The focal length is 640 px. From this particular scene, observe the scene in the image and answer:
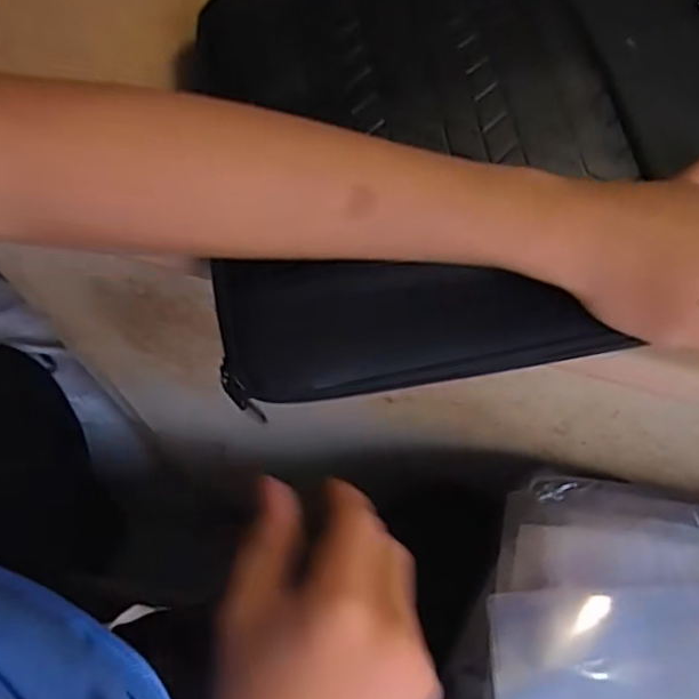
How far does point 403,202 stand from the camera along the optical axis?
26.4 cm

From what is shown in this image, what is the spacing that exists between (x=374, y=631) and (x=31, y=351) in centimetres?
63.0

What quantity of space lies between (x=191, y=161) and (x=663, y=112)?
256mm

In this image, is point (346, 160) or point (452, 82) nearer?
point (346, 160)

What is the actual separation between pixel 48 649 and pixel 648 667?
1.156 ft

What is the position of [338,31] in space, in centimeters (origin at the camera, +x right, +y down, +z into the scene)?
(-0.4, -19.7, 42.6)

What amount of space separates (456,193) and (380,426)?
0.28 m

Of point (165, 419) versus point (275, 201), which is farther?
point (165, 419)

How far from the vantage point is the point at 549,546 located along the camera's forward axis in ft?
1.31

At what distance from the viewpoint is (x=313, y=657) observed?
8.54 inches

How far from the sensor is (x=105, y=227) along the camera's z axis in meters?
0.27

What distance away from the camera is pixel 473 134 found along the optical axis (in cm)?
34.6

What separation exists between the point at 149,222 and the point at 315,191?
2.55 inches

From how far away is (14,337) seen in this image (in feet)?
2.45

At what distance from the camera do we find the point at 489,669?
14.20 inches

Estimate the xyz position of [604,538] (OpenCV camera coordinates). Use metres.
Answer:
(0.172, 0.127, 0.400)

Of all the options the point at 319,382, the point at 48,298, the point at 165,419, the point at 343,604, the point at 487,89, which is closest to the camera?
the point at 343,604

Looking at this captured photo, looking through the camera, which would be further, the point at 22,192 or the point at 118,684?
the point at 118,684

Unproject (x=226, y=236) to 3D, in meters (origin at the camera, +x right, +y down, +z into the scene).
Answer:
(-0.048, -0.045, 0.274)

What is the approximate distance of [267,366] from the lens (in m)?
0.30

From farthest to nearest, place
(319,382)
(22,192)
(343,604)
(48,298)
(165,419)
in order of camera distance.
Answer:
(165,419)
(48,298)
(319,382)
(22,192)
(343,604)

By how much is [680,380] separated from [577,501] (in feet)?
0.52

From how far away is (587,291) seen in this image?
0.28 m
